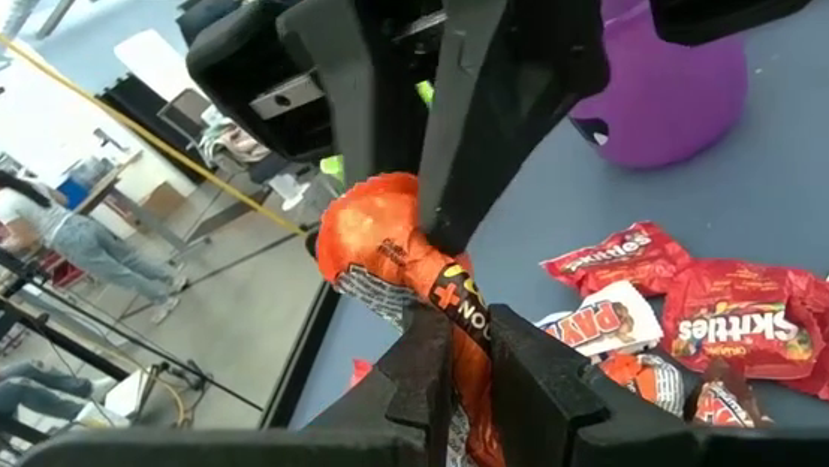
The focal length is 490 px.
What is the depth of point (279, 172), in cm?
298.8
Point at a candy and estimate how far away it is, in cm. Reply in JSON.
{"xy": [641, 256], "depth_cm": 30.3}
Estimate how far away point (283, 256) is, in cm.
323.0
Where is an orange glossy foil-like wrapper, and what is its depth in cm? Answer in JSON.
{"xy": [385, 268], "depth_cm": 9.8}
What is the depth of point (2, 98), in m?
3.98
